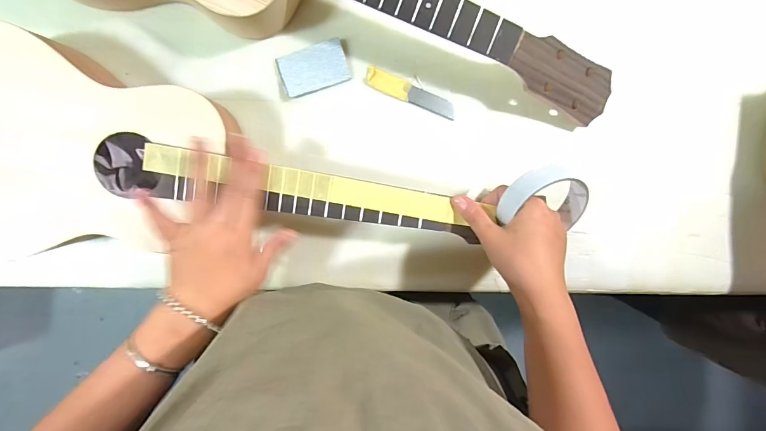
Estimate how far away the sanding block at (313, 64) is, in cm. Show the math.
Opposite edges: (280, 80), (346, 57)
True size ≈ 7.2 cm
Apparent size = sqrt((346 - 280)^2 + (80 - 57)^2) = 70 px
Focal length ≈ 380 px
Distance = focal length * true size / apparent size = 380 * 7.2 / 70 = 39.1 cm
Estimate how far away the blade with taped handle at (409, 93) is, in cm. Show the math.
Opposite edges: (365, 75), (454, 111)
True size ≈ 10.1 cm
Apparent size = sqrt((454 - 365)^2 + (111 - 75)^2) = 96 px
Distance = focal length * true size / apparent size = 380 * 10.1 / 96 = 40.0 cm
